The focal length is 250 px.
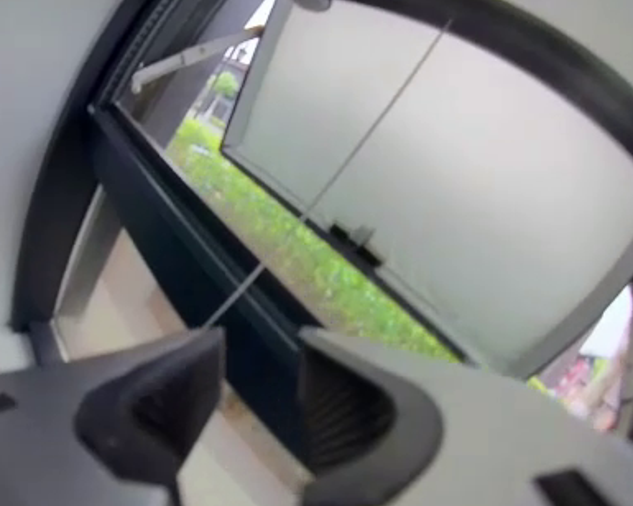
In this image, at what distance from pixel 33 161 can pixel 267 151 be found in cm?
49.8

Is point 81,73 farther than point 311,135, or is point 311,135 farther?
point 311,135

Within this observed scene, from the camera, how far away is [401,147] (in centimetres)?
40.7

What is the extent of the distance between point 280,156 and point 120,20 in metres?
0.41

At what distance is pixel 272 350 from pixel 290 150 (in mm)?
440

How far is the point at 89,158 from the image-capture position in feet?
0.89

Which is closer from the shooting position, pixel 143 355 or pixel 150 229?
pixel 143 355

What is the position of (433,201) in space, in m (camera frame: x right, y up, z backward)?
(0.200, 0.082, -0.411)

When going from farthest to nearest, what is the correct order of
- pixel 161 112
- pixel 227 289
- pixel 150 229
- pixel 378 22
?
pixel 161 112 → pixel 378 22 → pixel 150 229 → pixel 227 289

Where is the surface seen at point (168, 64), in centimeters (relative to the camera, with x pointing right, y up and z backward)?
(-24.6, 32.9, -30.3)

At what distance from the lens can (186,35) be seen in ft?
0.98

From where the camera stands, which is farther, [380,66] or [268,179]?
[268,179]

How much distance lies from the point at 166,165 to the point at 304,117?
13.26 inches

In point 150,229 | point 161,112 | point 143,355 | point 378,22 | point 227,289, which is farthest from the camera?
point 161,112

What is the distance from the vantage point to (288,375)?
0.18 metres

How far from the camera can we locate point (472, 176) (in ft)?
1.22

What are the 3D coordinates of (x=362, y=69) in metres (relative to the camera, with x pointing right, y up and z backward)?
(0.100, 0.329, -0.388)

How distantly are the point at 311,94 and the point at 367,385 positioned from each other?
515 millimetres

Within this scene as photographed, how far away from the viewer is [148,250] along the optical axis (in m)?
0.22

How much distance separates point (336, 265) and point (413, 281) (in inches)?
29.90

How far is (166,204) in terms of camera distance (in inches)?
7.66

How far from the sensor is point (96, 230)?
1.457 feet

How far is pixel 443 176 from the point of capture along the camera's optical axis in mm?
393
